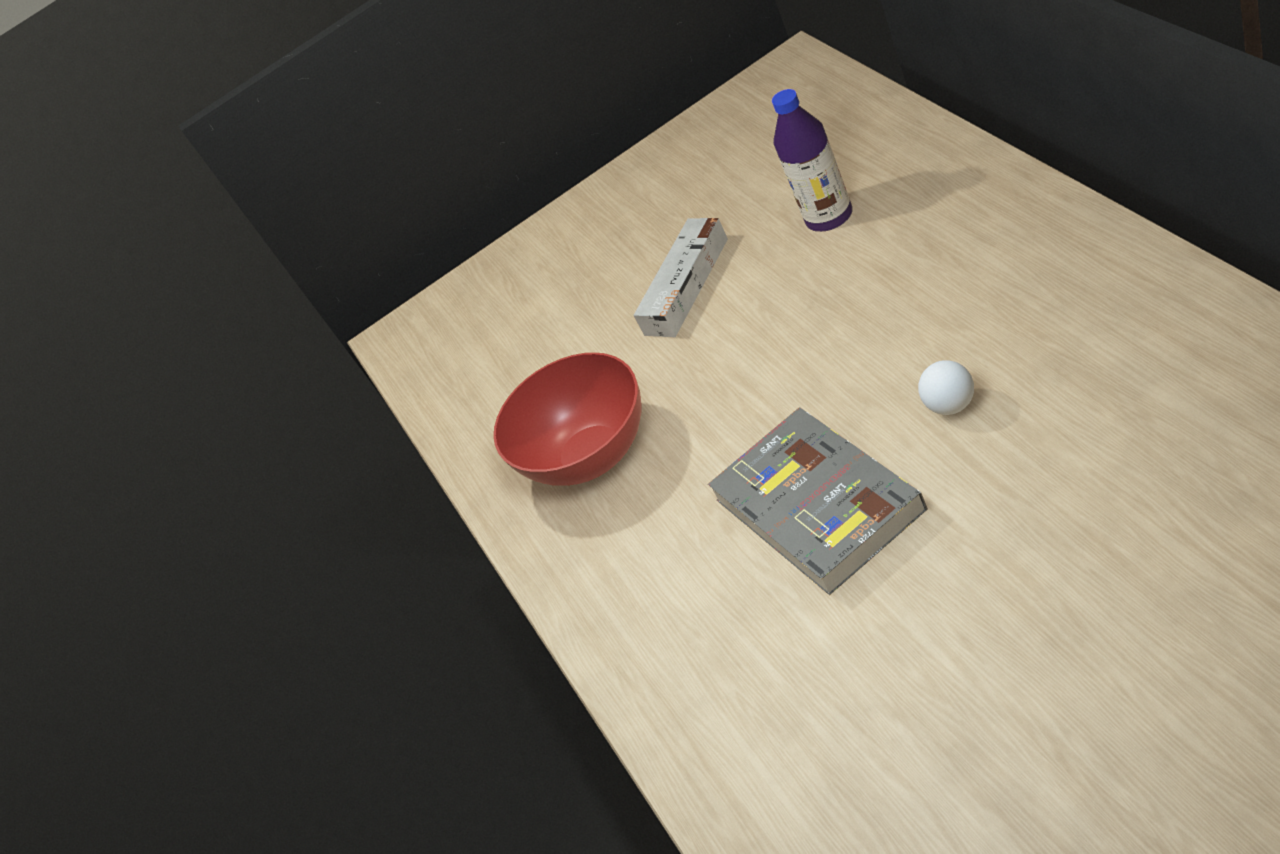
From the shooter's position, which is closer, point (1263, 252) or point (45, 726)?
point (1263, 252)

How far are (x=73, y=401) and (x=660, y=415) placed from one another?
220.2cm

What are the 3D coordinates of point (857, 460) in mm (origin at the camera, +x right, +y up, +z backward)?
(223, -34, -1438)

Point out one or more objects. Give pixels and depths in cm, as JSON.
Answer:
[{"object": "bowl", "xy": [570, 419], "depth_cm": 167.6}, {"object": "book", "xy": [817, 499], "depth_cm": 142.4}]

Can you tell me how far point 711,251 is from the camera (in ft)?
5.82

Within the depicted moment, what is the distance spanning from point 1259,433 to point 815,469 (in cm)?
42.3

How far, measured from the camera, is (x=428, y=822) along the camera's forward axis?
213.6 centimetres

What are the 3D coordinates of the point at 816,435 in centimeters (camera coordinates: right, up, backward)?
(18.7, -0.9, -148.3)

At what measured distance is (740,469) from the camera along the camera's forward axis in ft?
4.89

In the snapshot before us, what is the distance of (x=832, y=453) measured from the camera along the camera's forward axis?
1.46 meters

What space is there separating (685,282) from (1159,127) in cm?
59.8

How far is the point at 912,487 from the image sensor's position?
4.551 feet

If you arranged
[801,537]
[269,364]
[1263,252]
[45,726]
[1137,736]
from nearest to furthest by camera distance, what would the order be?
1. [1137,736]
2. [801,537]
3. [1263,252]
4. [45,726]
5. [269,364]

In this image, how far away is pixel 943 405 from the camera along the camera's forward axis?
1.44m

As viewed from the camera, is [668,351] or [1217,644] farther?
[668,351]

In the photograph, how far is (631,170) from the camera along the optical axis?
1998 mm

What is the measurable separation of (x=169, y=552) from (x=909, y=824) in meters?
2.02

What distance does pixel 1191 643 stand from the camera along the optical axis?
1.20 meters
